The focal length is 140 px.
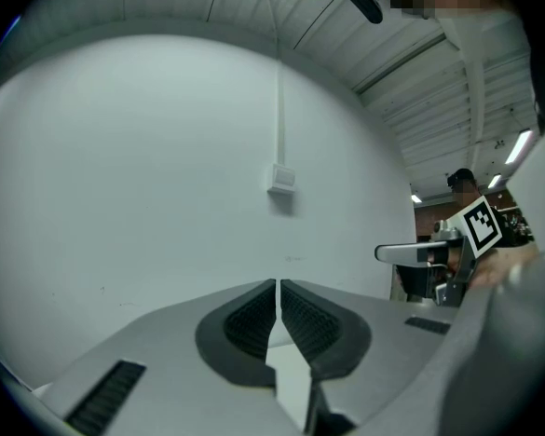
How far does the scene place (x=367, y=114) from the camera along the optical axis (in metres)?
1.03

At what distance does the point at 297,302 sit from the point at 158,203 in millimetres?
392

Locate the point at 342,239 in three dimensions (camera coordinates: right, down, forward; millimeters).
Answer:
(317, 101, 598)

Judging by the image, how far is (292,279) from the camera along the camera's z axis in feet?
1.52

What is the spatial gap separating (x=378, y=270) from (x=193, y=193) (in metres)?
1.06

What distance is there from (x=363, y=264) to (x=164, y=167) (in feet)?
3.12

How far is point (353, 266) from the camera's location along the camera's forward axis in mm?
623

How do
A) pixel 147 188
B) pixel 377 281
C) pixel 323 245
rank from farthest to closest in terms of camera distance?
1. pixel 377 281
2. pixel 323 245
3. pixel 147 188

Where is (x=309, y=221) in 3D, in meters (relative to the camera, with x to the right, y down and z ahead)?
(0.141, 0.013, 0.522)

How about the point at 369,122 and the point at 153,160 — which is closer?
the point at 153,160

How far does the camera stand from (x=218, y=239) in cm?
37.0

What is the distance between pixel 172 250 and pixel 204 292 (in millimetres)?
141

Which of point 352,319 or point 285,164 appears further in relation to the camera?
point 285,164

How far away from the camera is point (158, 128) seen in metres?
0.31

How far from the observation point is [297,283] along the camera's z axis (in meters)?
0.10

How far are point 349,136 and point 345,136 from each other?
0.07 metres

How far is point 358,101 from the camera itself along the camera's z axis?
993 mm

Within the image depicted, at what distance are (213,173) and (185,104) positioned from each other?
11.00 inches

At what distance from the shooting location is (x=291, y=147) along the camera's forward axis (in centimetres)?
51.8

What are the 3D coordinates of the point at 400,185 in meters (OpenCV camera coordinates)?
(1.325, -0.324, 1.139)

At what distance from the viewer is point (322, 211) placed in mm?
558

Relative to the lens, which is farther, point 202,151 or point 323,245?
point 323,245

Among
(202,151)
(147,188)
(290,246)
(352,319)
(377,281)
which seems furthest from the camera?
(377,281)
